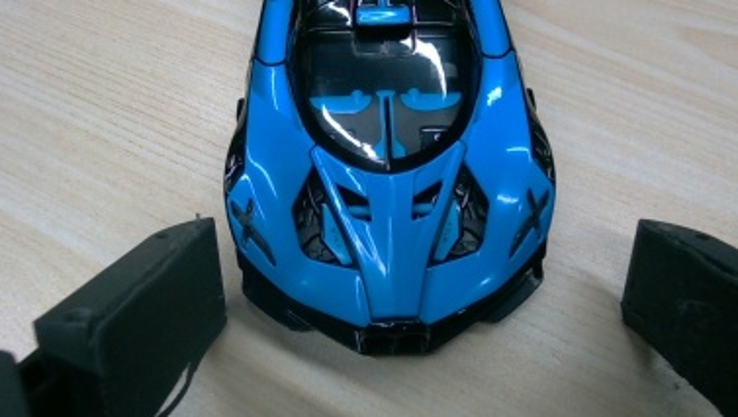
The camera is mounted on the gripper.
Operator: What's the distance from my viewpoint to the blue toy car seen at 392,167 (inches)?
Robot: About 3.4 inches.
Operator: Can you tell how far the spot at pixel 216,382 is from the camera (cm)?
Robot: Looks like 9.2 centimeters.
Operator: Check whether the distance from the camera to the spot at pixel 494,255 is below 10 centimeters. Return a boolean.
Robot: true
